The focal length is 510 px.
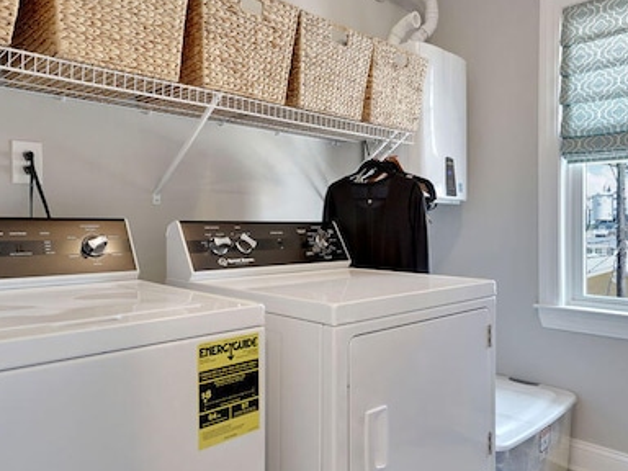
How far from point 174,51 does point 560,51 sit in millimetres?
1992

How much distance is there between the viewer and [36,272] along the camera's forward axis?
4.02 ft

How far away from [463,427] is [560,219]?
147 cm

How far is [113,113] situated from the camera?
5.53 ft

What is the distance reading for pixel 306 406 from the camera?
1137 millimetres

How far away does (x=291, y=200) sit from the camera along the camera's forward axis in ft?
7.48

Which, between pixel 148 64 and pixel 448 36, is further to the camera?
pixel 448 36

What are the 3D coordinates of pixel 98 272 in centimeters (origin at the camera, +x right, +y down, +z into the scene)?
(-57, 10, 134)

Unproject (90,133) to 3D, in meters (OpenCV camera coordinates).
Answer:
(-0.73, -0.33, 1.64)

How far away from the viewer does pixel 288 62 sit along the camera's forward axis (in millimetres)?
1641

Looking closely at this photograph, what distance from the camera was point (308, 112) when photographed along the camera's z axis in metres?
1.77

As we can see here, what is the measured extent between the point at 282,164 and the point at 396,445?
1.33m

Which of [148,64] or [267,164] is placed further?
[267,164]

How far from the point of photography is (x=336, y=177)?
2.50 metres

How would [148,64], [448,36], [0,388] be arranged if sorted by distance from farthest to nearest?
[448,36] → [148,64] → [0,388]

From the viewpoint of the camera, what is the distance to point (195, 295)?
45.8 inches

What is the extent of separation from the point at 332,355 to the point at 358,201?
40.6 inches

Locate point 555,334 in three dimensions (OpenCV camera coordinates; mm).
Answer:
(1181, 484, 2583)

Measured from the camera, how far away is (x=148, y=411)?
2.79 feet

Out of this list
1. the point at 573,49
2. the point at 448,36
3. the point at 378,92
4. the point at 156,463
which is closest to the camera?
the point at 156,463

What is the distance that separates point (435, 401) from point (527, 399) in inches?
51.7

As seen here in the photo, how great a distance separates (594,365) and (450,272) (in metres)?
0.83
